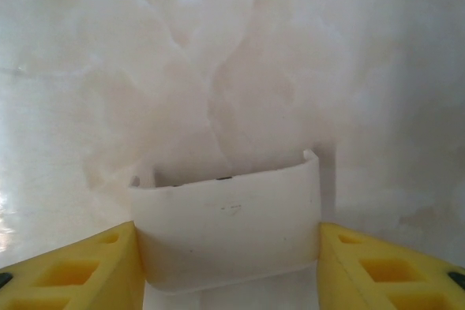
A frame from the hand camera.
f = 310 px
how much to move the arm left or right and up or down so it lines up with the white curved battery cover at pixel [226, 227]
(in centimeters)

left by 0.1 centimeters; up by 1.0 centimeters

